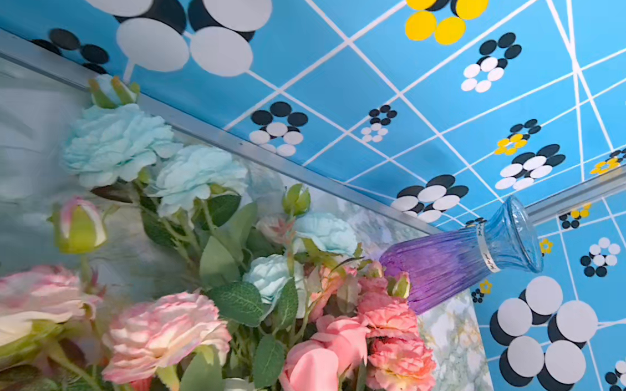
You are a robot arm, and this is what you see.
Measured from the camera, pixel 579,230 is 27.4 in away.
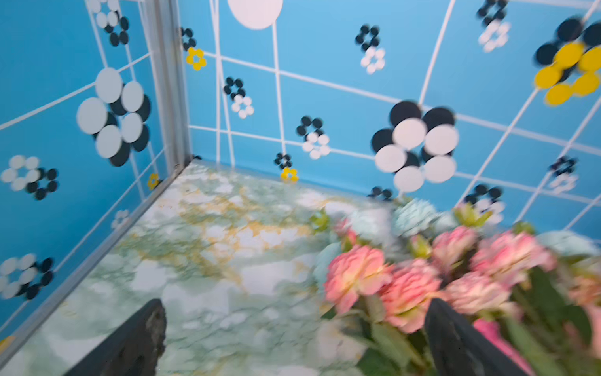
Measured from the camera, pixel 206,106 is 20.1 in away.
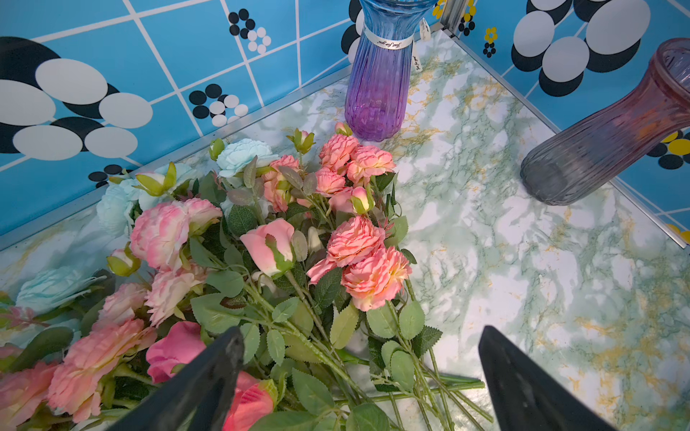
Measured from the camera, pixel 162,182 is 11.7 in away.
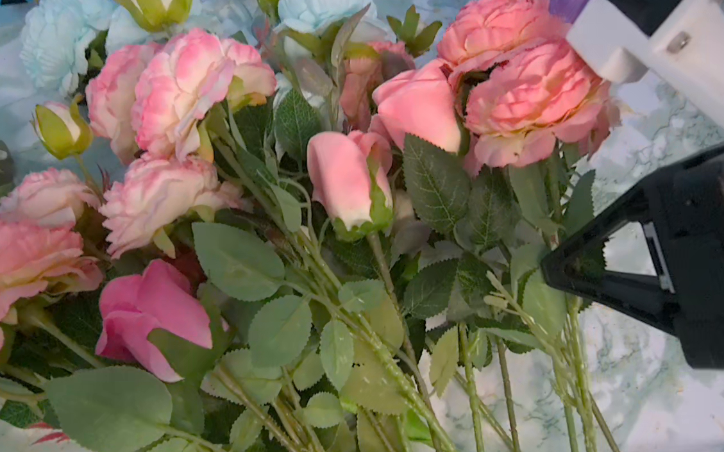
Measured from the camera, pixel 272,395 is 9.0 in away.
